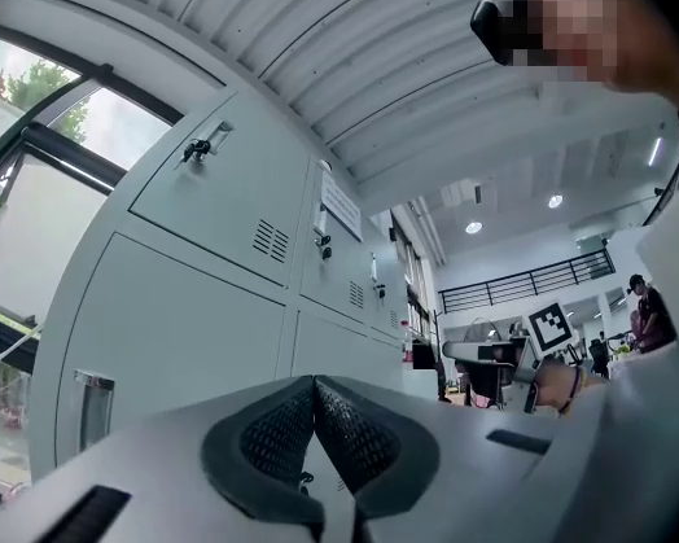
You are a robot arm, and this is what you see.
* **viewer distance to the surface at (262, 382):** 237 mm
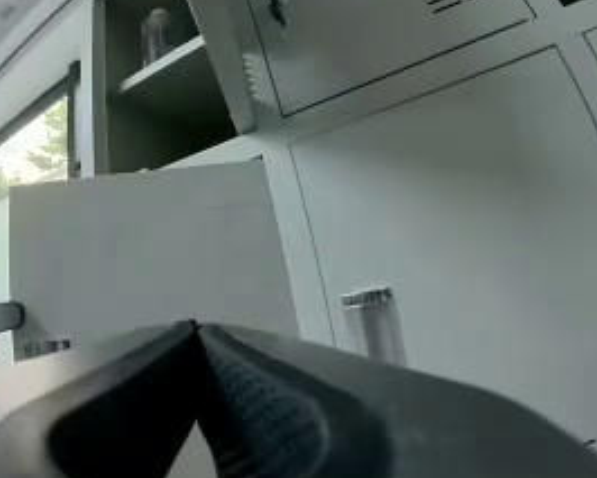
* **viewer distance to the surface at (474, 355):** 276 mm
